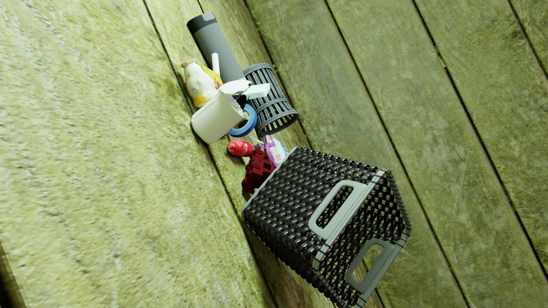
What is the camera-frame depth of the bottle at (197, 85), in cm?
89.1
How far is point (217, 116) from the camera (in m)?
0.787
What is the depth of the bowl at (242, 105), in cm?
96.0
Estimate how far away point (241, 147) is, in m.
0.994
